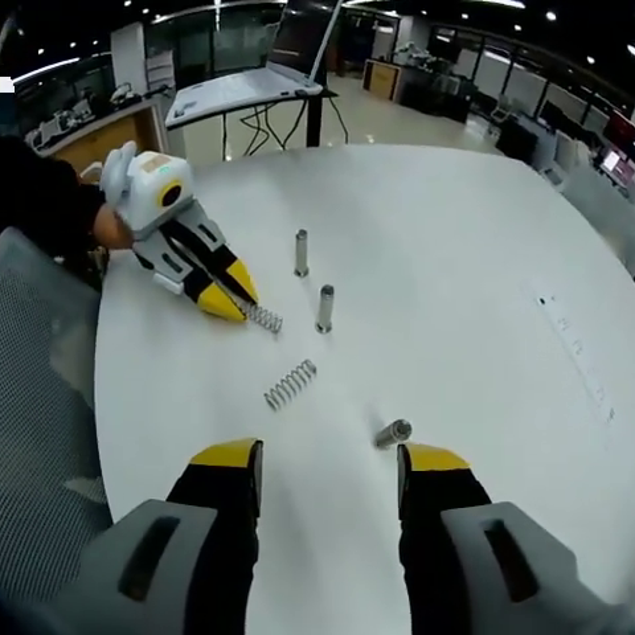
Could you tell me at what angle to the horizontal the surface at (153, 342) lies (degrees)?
0
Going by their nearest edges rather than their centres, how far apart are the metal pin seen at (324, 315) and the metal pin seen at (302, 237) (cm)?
6.5
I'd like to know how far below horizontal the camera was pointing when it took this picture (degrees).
57
